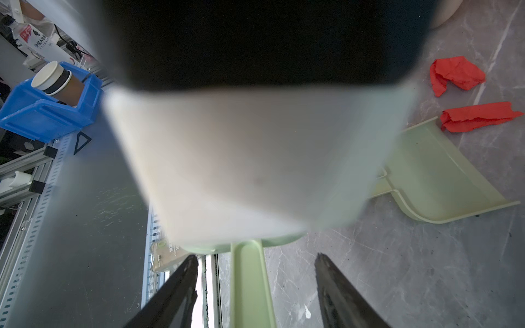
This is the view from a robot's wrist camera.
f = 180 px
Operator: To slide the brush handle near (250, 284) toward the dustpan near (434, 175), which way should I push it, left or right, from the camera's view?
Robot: right
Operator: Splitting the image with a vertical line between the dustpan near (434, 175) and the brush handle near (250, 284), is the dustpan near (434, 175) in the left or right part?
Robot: right
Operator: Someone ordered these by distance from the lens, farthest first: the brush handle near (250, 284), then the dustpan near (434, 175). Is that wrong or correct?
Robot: wrong
